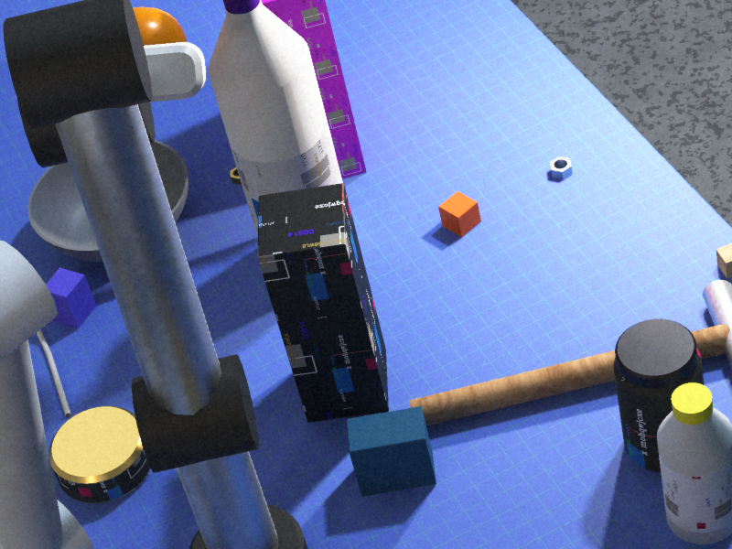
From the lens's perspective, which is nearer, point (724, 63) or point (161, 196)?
point (161, 196)

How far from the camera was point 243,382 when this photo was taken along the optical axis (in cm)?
151.5

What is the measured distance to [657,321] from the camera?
1.602 meters

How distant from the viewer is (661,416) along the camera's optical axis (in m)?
1.591

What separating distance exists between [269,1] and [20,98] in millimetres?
548

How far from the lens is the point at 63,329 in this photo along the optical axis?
1.887 meters

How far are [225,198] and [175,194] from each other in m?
0.049

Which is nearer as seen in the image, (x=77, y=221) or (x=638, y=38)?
(x=77, y=221)

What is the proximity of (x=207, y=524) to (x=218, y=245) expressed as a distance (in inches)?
16.73

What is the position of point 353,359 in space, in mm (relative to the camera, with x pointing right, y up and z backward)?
(-10, -70, -1697)

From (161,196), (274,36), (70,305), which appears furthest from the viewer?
(70,305)

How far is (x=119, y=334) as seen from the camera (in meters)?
1.870

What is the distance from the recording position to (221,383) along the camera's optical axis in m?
1.478

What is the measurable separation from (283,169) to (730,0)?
66.57 inches

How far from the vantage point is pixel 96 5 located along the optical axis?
4.260ft

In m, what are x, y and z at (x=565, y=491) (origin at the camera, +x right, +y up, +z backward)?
(0.161, -0.176, -1.651)

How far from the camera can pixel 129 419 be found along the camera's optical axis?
174.5cm
